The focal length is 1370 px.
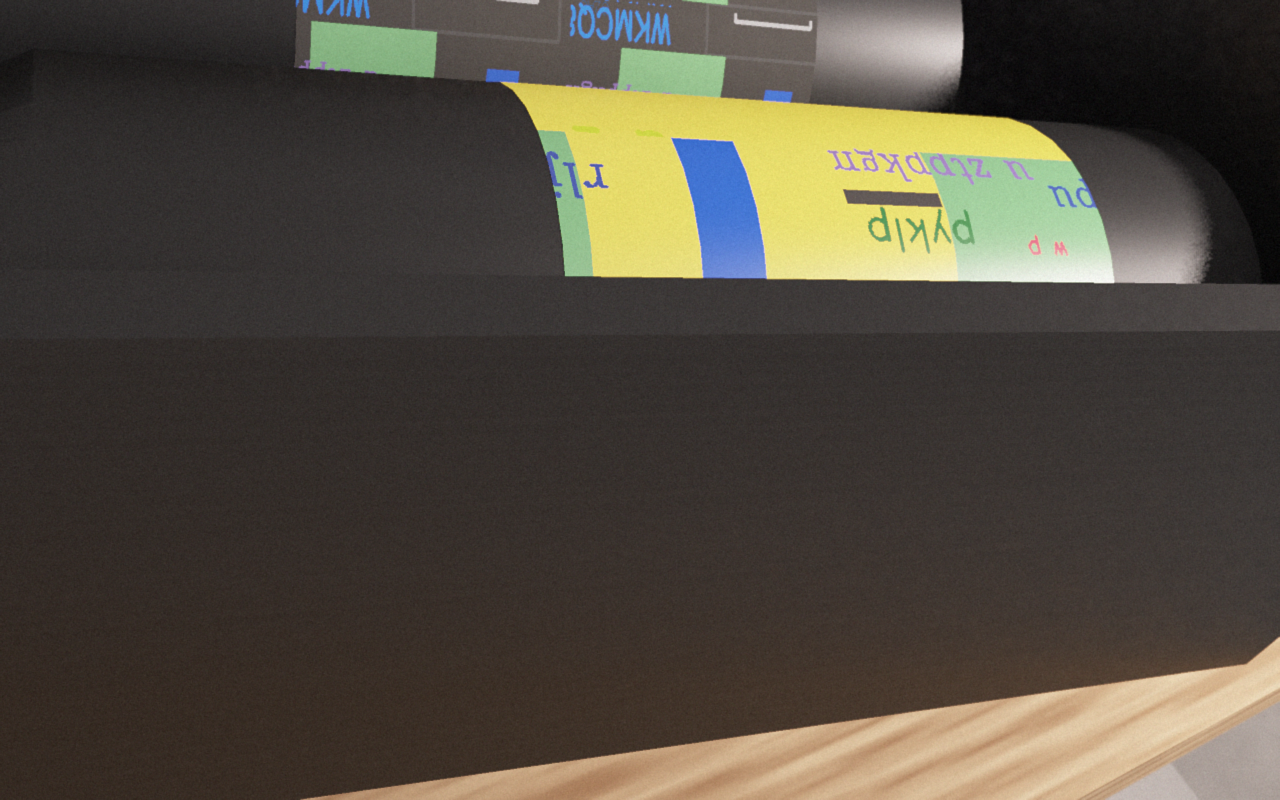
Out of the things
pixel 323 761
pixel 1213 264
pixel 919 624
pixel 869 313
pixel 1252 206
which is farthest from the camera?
pixel 1252 206

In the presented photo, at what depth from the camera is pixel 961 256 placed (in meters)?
0.25

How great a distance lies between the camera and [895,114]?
0.911 feet

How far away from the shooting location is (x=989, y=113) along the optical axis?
397mm

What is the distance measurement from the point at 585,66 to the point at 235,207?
0.347 ft

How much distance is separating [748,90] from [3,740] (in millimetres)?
197

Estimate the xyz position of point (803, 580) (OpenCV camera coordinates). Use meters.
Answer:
(0.027, 0.030, 0.227)

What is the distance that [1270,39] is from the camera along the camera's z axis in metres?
0.31

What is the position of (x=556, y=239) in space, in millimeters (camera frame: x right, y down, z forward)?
(-14, -26, 221)

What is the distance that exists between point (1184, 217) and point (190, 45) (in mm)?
199

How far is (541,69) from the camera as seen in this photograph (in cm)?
28.3

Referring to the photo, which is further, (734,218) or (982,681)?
(982,681)

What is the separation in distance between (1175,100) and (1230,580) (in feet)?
0.40

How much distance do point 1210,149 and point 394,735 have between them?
23.1 cm

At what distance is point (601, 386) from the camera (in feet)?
0.55

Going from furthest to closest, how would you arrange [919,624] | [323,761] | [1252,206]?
[1252,206] → [919,624] → [323,761]

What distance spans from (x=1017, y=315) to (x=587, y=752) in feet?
0.40

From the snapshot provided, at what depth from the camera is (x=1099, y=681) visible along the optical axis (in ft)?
1.01

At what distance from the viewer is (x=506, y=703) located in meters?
0.23

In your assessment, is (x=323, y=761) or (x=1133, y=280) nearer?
(x=323, y=761)

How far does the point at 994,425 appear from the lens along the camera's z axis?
0.20m

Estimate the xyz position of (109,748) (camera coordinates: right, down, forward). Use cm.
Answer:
(-8.0, 5.2, 20.5)

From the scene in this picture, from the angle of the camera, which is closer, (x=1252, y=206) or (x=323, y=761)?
(x=323, y=761)
